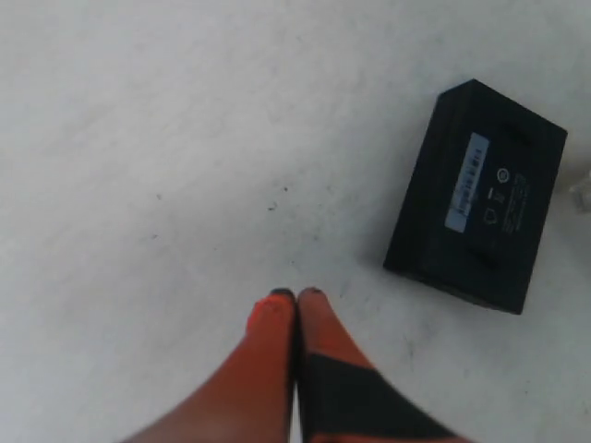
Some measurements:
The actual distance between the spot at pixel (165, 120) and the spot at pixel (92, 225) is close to 4 centimetres.
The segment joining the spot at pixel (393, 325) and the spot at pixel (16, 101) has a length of 16 centimetres.
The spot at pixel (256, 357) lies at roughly 8 centimetres from the camera.
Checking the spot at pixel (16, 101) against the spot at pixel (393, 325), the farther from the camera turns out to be the spot at pixel (393, 325).
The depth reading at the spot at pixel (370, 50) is 19 centimetres.
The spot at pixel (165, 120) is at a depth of 16 centimetres.
